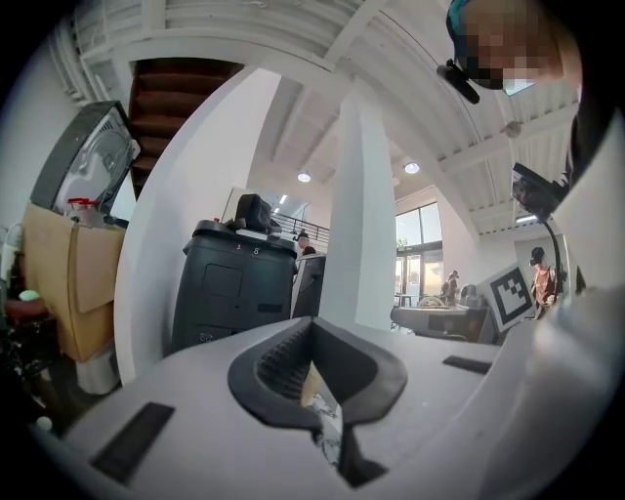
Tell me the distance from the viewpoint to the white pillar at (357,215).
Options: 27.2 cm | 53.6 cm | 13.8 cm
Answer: 53.6 cm
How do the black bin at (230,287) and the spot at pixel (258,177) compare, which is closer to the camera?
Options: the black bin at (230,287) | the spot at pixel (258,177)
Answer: the black bin at (230,287)
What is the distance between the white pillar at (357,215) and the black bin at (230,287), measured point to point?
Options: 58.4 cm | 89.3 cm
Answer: 58.4 cm
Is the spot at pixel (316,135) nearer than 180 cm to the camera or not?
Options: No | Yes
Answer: No
